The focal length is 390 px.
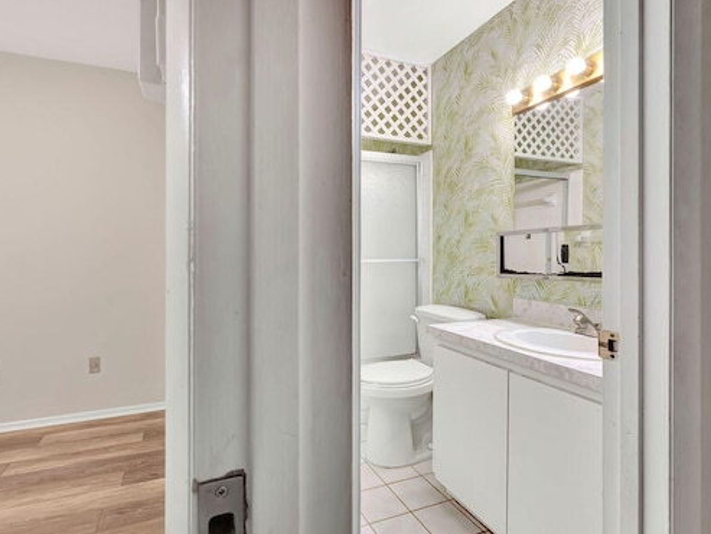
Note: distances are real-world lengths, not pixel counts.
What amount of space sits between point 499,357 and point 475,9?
1.86m

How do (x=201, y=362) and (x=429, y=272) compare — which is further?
(x=429, y=272)

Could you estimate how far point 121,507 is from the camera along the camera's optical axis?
1.68 m

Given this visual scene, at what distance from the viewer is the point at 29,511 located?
5.29 feet

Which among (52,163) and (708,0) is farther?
(52,163)

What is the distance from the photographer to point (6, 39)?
6.98 ft

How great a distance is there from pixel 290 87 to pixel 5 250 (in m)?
2.91

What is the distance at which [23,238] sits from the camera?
230 cm

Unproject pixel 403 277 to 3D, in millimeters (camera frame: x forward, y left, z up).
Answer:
(2877, -338, -78)

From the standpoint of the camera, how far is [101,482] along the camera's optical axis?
72.4 inches

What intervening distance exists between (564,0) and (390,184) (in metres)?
1.37

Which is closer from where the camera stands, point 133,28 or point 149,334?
point 133,28

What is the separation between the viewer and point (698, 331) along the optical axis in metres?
0.83

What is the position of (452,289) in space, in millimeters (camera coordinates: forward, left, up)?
(2581, -620, -144)

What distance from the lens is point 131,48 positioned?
2311mm

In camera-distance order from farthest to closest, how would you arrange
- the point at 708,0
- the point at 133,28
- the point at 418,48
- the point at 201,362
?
the point at 418,48, the point at 133,28, the point at 708,0, the point at 201,362

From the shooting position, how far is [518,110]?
210 centimetres

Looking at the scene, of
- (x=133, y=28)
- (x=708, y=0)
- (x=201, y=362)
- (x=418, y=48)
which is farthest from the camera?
(x=418, y=48)

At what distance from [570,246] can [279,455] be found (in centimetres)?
185

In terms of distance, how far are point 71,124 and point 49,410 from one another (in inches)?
74.6

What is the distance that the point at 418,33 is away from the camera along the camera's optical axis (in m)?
2.36

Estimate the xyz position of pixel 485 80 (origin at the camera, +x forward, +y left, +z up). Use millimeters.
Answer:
(2301, -744, 1089)

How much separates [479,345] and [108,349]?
7.94ft
